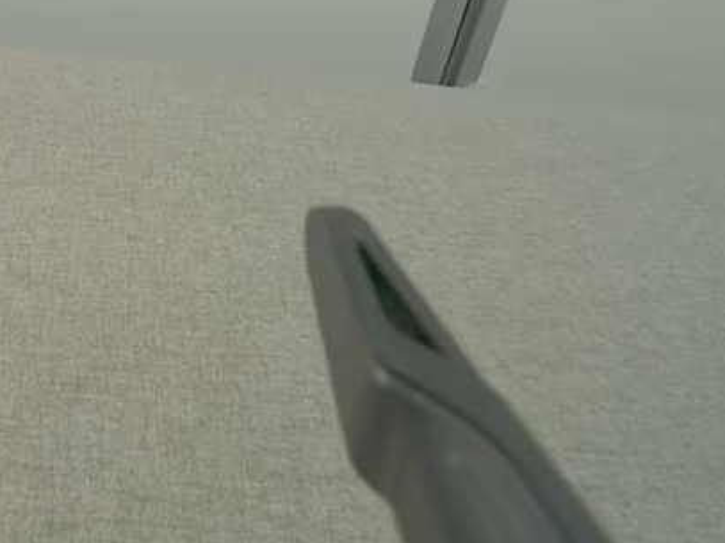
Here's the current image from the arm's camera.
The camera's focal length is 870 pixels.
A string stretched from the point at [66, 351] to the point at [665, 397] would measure 0.185m.
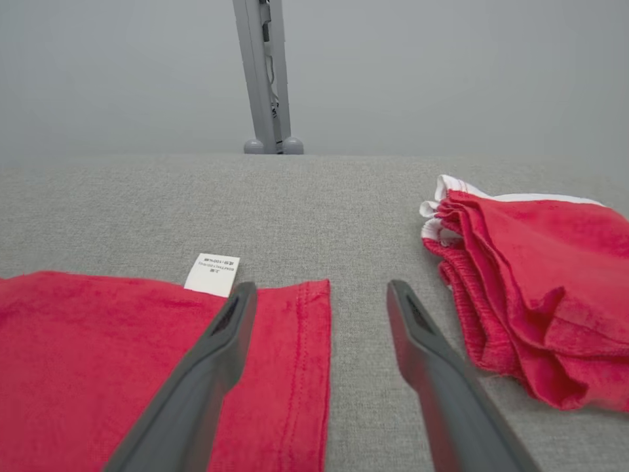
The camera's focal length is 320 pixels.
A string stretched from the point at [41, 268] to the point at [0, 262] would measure 0.037m.
